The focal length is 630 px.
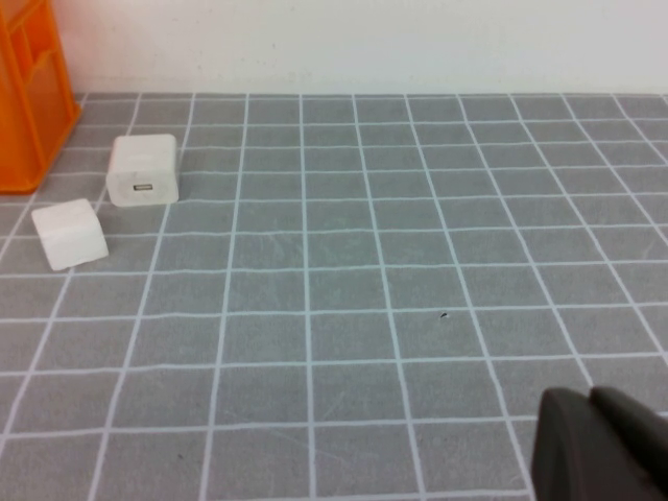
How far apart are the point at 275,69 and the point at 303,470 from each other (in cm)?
43.8

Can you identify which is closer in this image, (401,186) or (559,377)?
(559,377)

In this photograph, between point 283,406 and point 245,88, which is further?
point 245,88

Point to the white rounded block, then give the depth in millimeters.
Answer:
(142, 168), 476 millimeters

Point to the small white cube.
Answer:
[69, 233]

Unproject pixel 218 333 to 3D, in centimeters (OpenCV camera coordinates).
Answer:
(-7.0, 4.3, 39.1)

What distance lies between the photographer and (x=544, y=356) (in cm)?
39.2

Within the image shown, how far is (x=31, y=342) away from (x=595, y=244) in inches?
15.54

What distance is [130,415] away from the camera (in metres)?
0.34

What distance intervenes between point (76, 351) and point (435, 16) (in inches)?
17.82

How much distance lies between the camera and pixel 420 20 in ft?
2.02

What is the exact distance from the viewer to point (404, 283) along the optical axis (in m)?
0.43

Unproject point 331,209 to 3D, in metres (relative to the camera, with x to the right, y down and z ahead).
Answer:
(0.000, -0.044, 0.499)

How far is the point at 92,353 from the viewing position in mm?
376

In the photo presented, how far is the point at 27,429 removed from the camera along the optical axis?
0.33 meters

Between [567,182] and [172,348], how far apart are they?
360 mm

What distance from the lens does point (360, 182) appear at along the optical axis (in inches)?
20.94

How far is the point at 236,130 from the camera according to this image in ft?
1.93

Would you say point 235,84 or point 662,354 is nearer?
point 662,354
